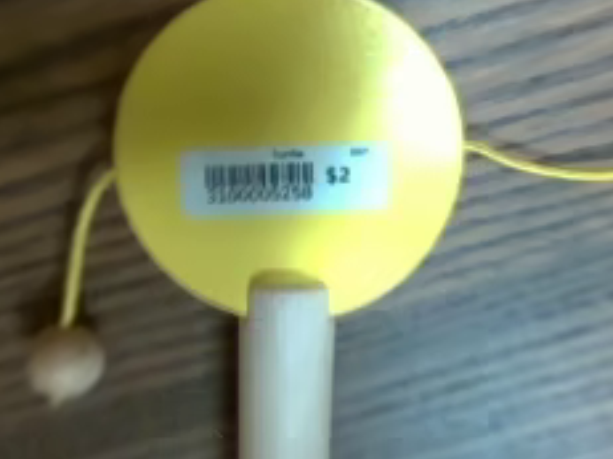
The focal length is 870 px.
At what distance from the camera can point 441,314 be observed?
0.144 metres

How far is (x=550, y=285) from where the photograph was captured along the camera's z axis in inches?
5.64

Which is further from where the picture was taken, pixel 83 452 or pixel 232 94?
pixel 83 452

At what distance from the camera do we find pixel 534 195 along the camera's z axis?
0.452 feet

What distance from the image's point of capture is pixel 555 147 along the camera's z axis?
13.5cm

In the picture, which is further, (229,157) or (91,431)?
(91,431)

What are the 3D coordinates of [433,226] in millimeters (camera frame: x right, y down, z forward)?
(19, 0, 127)

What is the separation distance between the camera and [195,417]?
0.489 feet

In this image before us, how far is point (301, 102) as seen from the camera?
12.1cm

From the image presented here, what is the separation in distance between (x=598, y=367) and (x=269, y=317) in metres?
0.061

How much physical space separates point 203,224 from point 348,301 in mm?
25

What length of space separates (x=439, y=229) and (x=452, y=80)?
0.91 inches

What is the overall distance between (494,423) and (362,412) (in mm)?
24

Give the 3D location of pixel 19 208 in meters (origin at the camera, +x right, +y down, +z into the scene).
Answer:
(-0.044, -0.003, 0.135)

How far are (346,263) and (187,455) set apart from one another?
50 millimetres

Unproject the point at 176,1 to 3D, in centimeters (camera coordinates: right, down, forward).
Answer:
(-1.9, -3.3, 12.5)

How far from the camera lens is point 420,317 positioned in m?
0.144

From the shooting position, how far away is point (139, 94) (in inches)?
4.72

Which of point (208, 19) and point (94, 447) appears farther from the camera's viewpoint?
point (94, 447)

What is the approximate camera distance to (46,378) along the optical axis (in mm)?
136

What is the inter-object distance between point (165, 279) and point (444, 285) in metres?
0.046
